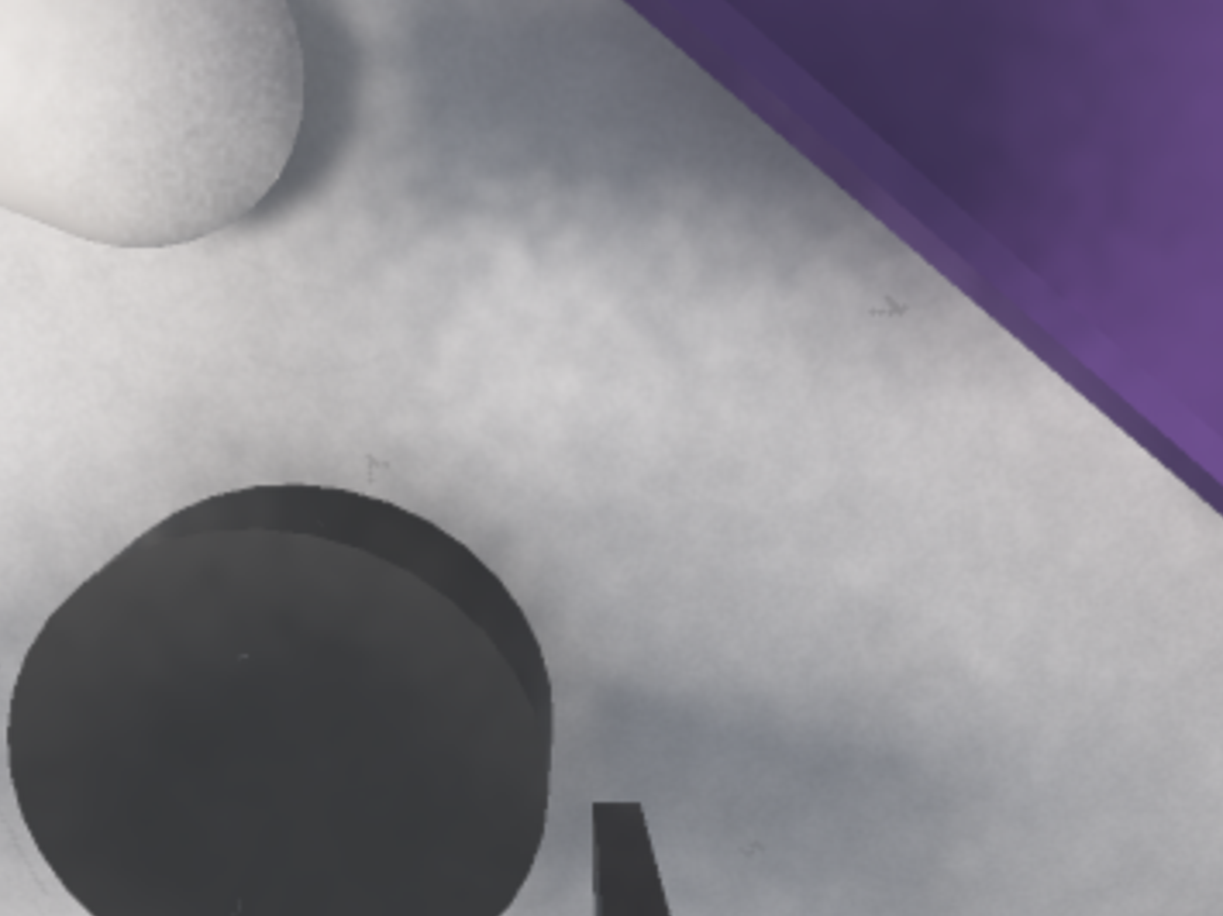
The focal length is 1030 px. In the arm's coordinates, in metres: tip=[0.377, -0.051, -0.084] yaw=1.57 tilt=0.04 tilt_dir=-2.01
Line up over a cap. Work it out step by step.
Cap: at (287, 742)
Spot straight below the gripper: (186, 766)
Offset right in the image ≈ 0.010 m
Offset up in the image ≈ 0.002 m
Image right, in the arm's axes = (cos(yaw), sin(yaw)) = (cos(1.57), sin(1.57)) = (0.001, 1.000)
Image up, in the arm's axes = (-sin(yaw), cos(yaw)) = (-1.000, 0.001)
Move = offset right × image right + offset up × image up = 0.010 × (0.001, 1.000) + 0.002 × (-1.000, 0.001) = (-0.002, 0.010) m
Target = tip + move = (0.377, -0.051) + (-0.002, 0.010) = (0.375, -0.041) m
Length of the move = √((-0.002)² + 0.010²) = 0.010 m
Lined up before the move (within 0.02 m)? 0.010 < 0.02, so yes
